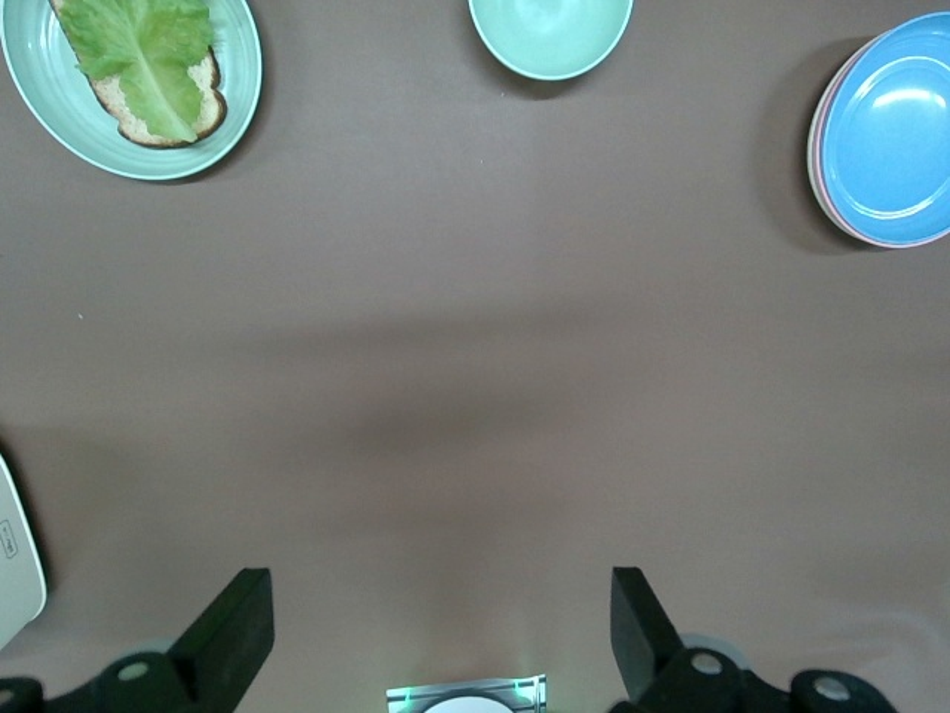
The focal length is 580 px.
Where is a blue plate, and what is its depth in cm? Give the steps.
Location: (892, 128)
Edges: (878, 37), (878, 245)
Apparent span = 245 - 37 = 208 px
Real span ≈ 18.4 cm
Depth = focal length · real span / apparent span = 580 · 18.4 / 208 = 51.3 cm
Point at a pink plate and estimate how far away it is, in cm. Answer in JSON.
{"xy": [817, 156], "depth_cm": 53.5}
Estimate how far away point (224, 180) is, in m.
0.520
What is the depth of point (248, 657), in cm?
13.5
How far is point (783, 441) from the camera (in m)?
0.637
